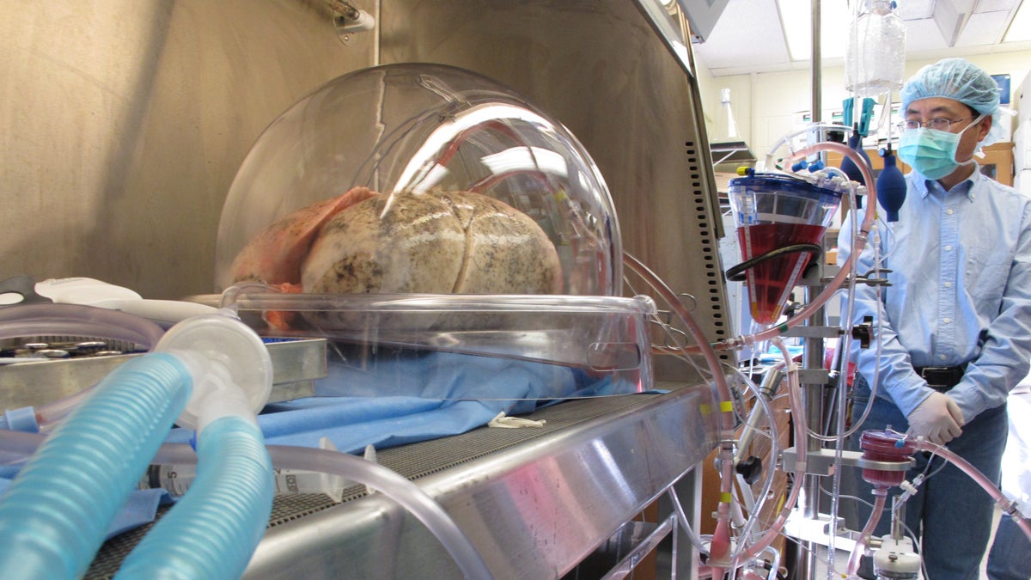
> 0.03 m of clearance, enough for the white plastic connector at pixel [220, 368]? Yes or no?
No
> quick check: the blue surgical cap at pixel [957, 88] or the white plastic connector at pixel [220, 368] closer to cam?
The white plastic connector
